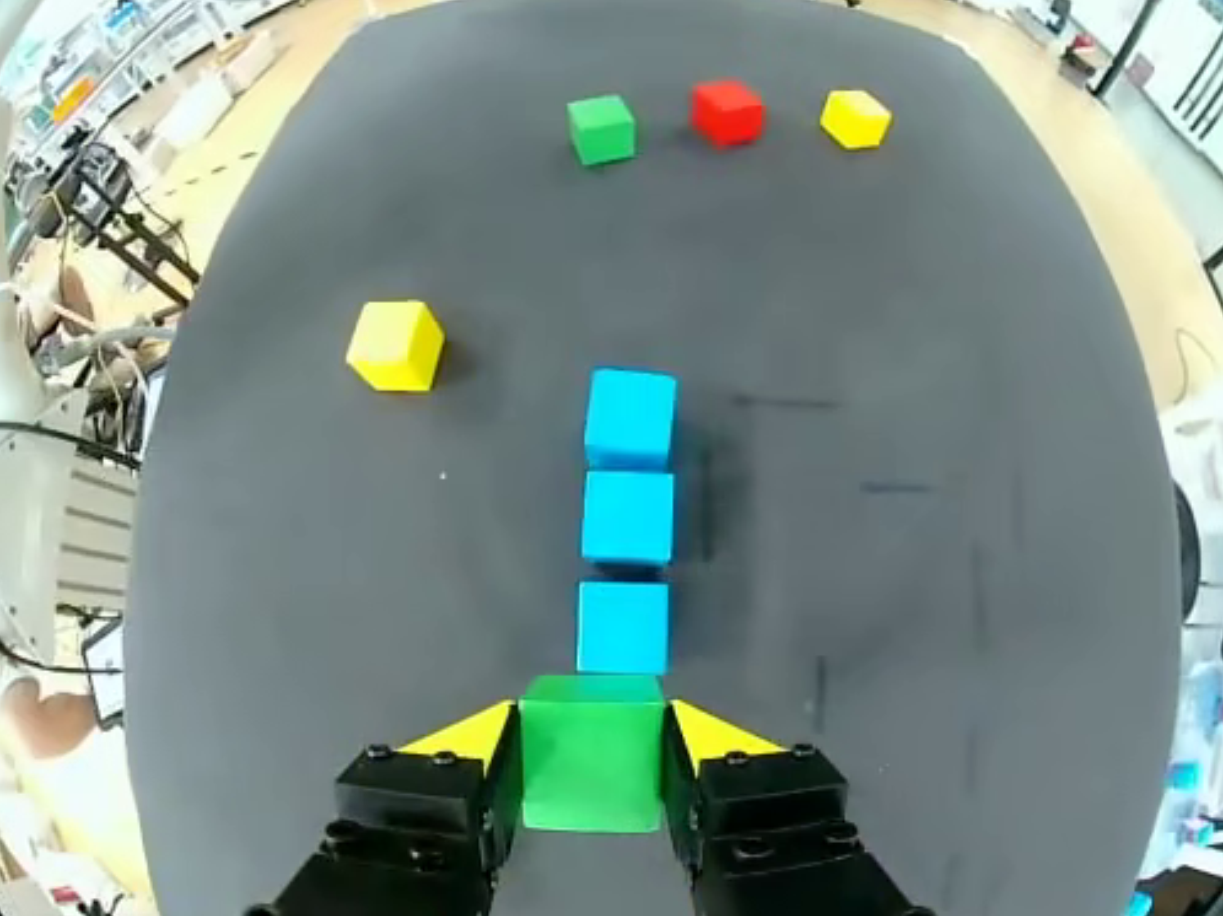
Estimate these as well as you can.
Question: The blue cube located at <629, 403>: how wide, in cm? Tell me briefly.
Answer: I'd estimate 3.1cm.

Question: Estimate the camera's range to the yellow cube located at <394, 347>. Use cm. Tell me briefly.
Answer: The depth is 19.3cm.

